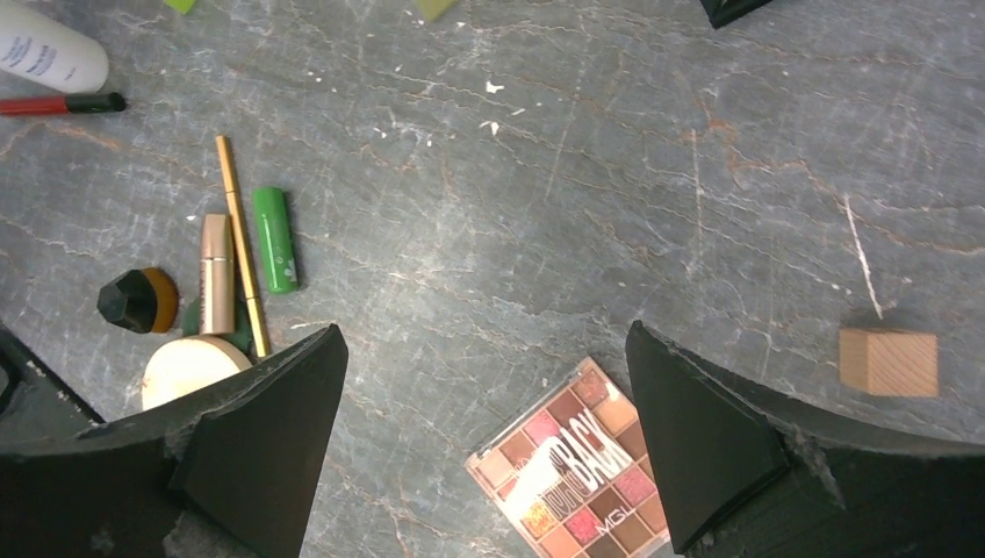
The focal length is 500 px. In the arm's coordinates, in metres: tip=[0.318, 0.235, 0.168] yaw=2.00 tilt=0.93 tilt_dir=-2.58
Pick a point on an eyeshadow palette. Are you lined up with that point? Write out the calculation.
Eyeshadow palette: at (562, 471)
Going straight down, the gripper lands at: (531, 317)
Error right in the image ≈ 0.019 m
Error up in the image ≈ -0.089 m
Image right, in the arm's axes = (cos(yaw), sin(yaw)) = (cos(2.00), sin(2.00)) = (-0.416, 0.909)
Image up, in the arm's axes = (-sin(yaw), cos(yaw)) = (-0.909, -0.416)
Move = error right * image right + error up * image up = 0.019 * (-0.416, 0.909) + (-0.089) * (-0.909, -0.416) = (0.073, 0.054) m
Goal = tip + move = (0.318, 0.235) + (0.073, 0.054) = (0.391, 0.289) m
Distance to move = sqrt(0.073^2 + 0.054^2) = 0.091 m
Lined up (within 0.02 m)? 0.091 >= 0.02, so no
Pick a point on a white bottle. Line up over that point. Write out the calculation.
White bottle: at (49, 55)
Going straight down, the gripper lands at: (531, 317)
Error right in the image ≈ -0.311 m
Error up in the image ≈ 0.168 m
Image right, in the arm's axes = (cos(yaw), sin(yaw)) = (cos(2.00), sin(2.00)) = (-0.416, 0.909)
Image up, in the arm's axes = (-sin(yaw), cos(yaw)) = (-0.909, -0.416)
Move = error right * image right + error up * image up = -0.311 * (-0.416, 0.909) + 0.168 * (-0.909, -0.416) = (-0.023, -0.353) m
Goal = tip + move = (0.318, 0.235) + (-0.023, -0.353) = (0.295, -0.118) m
Distance to move = sqrt((-0.023)^2 + (-0.353)^2) = 0.354 m
Lined up before the move (within 0.02 m)? 0.354 >= 0.02, so no
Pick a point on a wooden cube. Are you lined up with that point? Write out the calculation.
Wooden cube: at (888, 359)
Going straight down, the gripper lands at: (531, 317)
Error right in the image ≈ 0.177 m
Error up in the image ≈ -0.018 m
Image right, in the arm's axes = (cos(yaw), sin(yaw)) = (cos(2.00), sin(2.00)) = (-0.416, 0.909)
Image up, in the arm's axes = (-sin(yaw), cos(yaw)) = (-0.909, -0.416)
Move = error right * image right + error up * image up = 0.177 * (-0.416, 0.909) + (-0.018) * (-0.909, -0.416) = (-0.057, 0.168) m
Goal = tip + move = (0.318, 0.235) + (-0.057, 0.168) = (0.261, 0.403) m
Distance to move = sqrt((-0.057)^2 + 0.168^2) = 0.177 m
Lined up (within 0.02 m)? 0.177 >= 0.02, so no
